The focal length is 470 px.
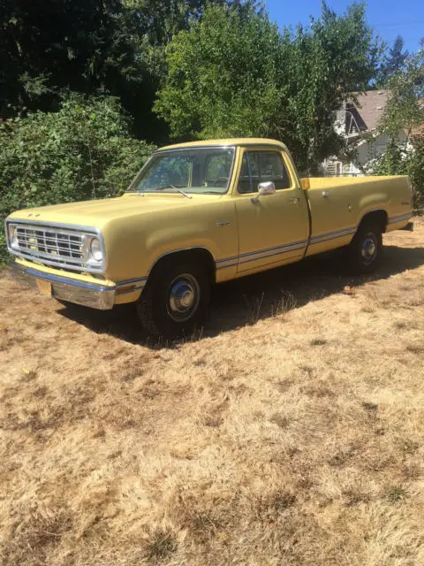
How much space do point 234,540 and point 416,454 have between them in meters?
1.22

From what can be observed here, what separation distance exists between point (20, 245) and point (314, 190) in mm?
3399

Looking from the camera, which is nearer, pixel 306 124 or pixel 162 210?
pixel 162 210

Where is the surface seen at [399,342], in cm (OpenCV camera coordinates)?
(172, 55, 430)

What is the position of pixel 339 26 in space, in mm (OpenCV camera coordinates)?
(4101, -8215, 15102)

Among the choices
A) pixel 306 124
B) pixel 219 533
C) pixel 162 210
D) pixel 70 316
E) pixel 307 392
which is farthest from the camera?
pixel 306 124

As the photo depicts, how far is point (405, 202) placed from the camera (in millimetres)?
7004

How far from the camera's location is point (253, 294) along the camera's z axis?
5973 millimetres

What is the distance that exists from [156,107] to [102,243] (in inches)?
766

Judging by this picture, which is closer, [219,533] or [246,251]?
[219,533]

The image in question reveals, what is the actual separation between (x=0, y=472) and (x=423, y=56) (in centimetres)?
1445

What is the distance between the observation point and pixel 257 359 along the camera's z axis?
4016 millimetres

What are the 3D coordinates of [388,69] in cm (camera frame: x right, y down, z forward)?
(683, -827, 1822)

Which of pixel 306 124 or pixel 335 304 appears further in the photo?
pixel 306 124

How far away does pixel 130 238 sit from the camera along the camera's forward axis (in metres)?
3.89

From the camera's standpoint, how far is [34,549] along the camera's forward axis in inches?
83.4

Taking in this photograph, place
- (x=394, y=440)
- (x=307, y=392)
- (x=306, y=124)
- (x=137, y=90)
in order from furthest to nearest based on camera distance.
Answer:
(x=137, y=90), (x=306, y=124), (x=307, y=392), (x=394, y=440)

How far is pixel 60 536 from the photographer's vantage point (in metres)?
2.18

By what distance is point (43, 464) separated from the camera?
268 cm

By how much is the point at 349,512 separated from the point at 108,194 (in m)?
7.07

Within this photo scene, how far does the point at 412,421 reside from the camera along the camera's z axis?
3.01 meters

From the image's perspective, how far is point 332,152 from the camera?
1653cm

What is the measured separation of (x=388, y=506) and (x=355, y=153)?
1614 cm
